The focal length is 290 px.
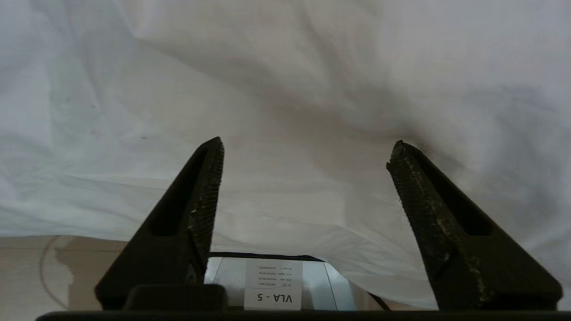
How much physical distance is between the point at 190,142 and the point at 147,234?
0.346ft

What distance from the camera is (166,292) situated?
59 mm

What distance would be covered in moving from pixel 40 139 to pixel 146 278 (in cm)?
17.1

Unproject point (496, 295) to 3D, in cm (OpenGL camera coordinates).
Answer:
(4.9, -3.1, -6.5)

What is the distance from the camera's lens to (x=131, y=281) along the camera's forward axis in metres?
0.066

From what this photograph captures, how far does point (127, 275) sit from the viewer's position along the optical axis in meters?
0.068

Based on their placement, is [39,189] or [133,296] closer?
[133,296]

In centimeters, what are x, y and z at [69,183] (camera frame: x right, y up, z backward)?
(-15.4, -1.5, -20.3)

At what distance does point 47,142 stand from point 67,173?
0.025m

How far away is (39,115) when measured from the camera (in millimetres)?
170

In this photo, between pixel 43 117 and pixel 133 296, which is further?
pixel 43 117

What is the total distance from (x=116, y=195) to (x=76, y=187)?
27 mm

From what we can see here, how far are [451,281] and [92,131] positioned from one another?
202 mm

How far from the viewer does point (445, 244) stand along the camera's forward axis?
0.278ft

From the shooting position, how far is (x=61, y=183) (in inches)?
8.00

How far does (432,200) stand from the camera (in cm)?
9.5

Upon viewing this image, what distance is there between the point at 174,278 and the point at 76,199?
0.657 ft

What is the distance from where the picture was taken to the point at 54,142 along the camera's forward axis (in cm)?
18.1

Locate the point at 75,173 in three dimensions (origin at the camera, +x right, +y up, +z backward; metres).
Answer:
(-0.144, -0.008, -0.195)

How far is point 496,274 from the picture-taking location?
0.069m
